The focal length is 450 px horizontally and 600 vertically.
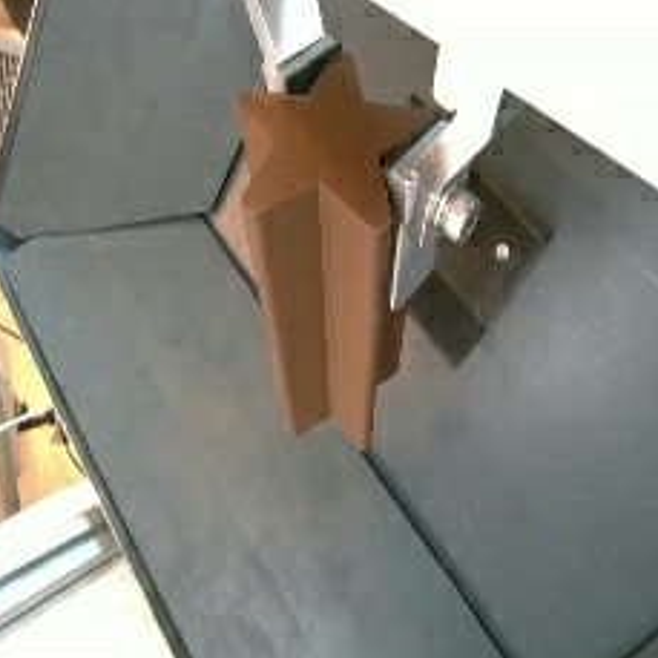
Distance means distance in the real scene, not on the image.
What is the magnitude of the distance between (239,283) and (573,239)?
32.8 centimetres

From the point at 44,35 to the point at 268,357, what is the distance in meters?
0.316

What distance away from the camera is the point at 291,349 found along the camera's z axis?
0.138 metres

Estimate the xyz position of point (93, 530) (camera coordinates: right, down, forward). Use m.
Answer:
(-0.236, 0.151, 0.451)

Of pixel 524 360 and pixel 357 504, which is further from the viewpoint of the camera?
pixel 357 504

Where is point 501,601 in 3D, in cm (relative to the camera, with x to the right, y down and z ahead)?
(15.1, 17.9, 39.2)

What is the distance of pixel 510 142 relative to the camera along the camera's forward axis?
357mm

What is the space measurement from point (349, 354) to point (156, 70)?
413 millimetres

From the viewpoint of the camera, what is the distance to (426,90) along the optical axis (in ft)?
1.268

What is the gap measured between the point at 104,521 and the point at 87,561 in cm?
3.2

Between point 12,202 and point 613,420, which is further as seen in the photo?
point 12,202

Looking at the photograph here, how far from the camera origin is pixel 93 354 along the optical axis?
464 millimetres

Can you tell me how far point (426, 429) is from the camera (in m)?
0.414

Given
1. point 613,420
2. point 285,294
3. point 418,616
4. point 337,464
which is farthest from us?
point 337,464

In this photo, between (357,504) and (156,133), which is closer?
(357,504)

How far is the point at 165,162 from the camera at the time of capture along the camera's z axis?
0.489m

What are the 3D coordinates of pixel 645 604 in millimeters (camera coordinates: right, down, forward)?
(239, 157, 337)

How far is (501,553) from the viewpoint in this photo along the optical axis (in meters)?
0.389

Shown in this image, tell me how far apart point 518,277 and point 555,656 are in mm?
240

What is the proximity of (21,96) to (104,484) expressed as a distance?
298mm

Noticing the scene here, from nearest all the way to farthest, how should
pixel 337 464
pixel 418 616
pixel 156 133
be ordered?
pixel 418 616
pixel 337 464
pixel 156 133

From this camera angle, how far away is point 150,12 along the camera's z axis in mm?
425

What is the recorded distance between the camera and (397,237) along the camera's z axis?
0.110 meters
